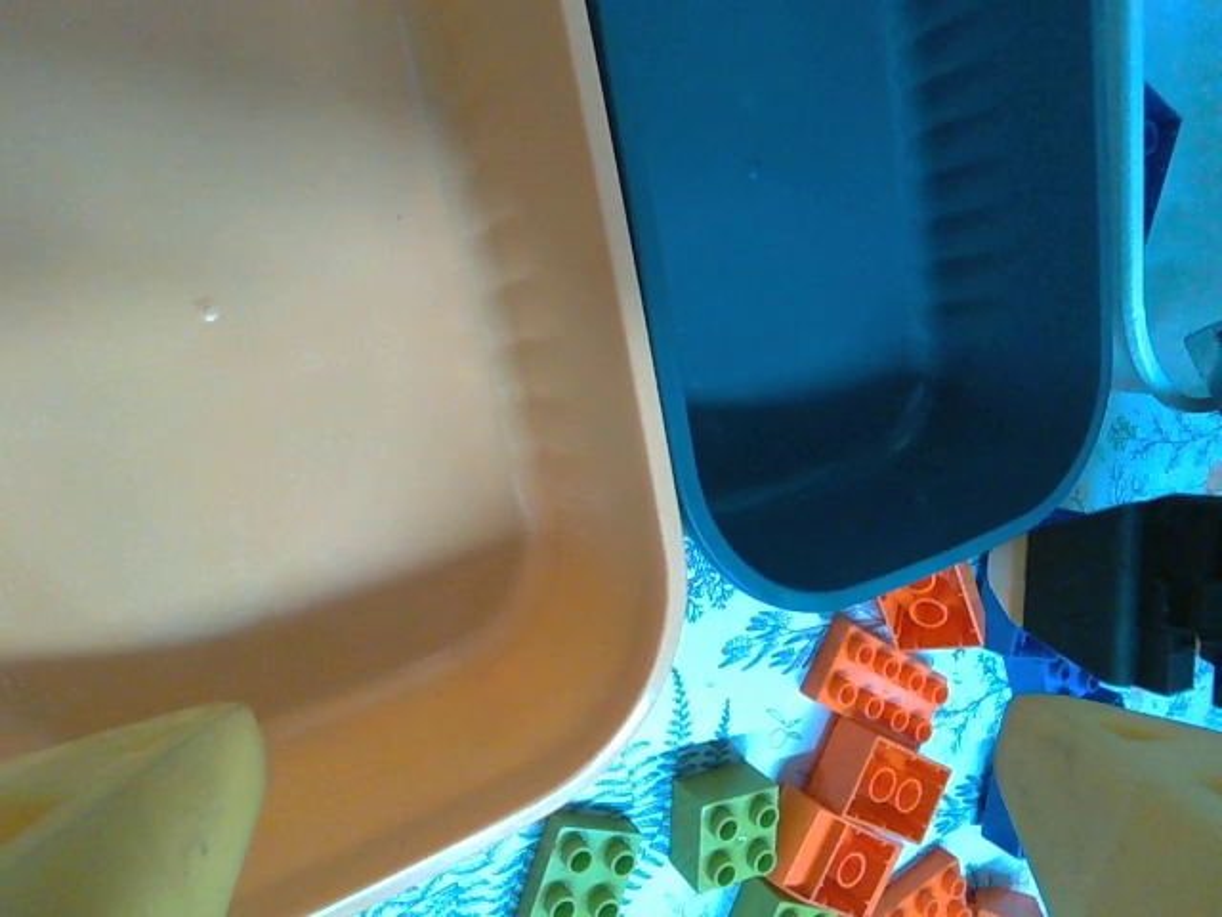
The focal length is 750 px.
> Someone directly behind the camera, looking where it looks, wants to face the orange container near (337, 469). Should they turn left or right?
left
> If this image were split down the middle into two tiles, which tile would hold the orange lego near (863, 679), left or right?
right
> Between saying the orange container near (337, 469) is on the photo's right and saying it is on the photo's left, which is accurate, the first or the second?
the second
